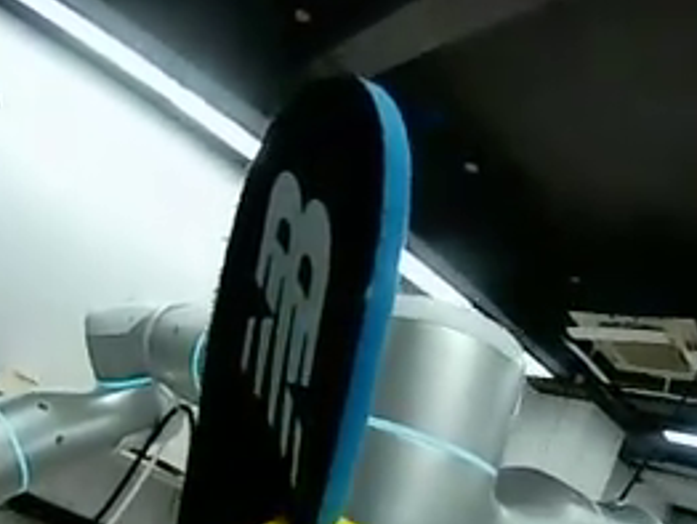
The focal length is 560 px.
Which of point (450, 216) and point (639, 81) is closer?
point (639, 81)

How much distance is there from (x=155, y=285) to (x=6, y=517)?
1.58 meters

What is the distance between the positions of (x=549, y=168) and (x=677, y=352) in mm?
1456

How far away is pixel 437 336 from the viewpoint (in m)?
0.33

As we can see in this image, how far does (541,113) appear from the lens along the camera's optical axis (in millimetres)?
2894

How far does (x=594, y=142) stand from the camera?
9.361ft

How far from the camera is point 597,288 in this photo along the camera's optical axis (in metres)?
3.95

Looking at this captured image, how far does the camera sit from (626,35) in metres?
2.15

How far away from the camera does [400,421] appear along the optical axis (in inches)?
12.07

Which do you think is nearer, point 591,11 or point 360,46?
point 591,11

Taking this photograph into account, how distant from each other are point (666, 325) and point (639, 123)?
48.85 inches

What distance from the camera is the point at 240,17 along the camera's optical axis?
3.04 m

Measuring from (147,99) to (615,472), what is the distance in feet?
17.55

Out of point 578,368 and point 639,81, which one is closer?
point 639,81

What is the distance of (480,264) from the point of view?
389.2cm

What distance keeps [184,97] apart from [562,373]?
11.715ft

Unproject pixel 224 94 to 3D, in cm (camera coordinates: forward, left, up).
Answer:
(291.8, 66.0, 92.6)

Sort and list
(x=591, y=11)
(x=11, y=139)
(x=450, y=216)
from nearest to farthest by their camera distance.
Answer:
(x=591, y=11)
(x=11, y=139)
(x=450, y=216)

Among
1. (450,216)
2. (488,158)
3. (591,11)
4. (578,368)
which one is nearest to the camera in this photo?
(591,11)

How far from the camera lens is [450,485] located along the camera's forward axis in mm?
297

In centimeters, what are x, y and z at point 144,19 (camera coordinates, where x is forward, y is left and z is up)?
(275.7, 109.4, 136.7)

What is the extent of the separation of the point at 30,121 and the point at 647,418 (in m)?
5.25

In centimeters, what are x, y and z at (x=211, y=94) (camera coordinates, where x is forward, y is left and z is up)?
(286.7, 72.2, 91.5)
